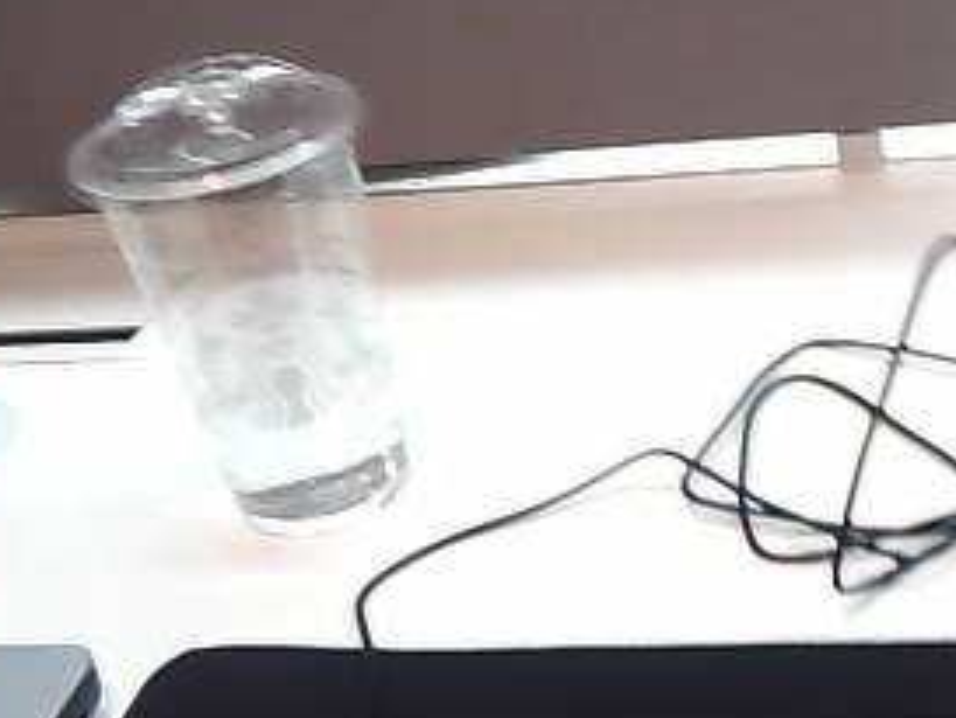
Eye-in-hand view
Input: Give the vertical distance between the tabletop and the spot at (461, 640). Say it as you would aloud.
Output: zero centimetres
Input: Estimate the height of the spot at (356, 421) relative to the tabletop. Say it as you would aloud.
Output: four centimetres
